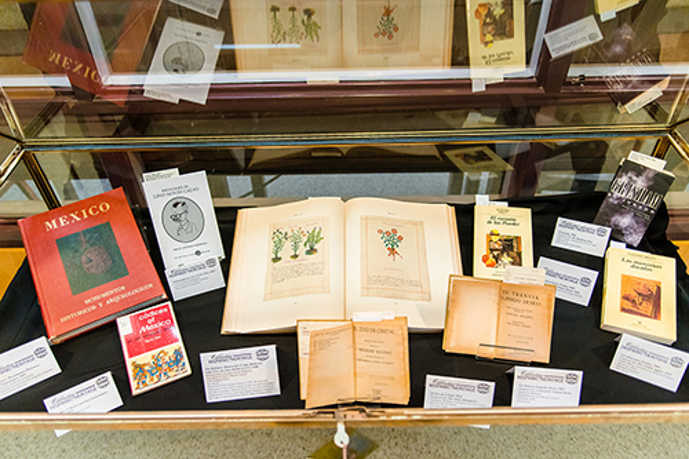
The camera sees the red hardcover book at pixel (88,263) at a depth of 1.18 m.
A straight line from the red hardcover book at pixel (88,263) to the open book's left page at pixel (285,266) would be 0.40 m long.
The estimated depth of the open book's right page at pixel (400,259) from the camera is 1.22 m.
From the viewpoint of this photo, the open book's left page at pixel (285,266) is 1.21 m away.
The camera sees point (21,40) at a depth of 1.22 m.
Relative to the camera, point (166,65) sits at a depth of 1.27 m.
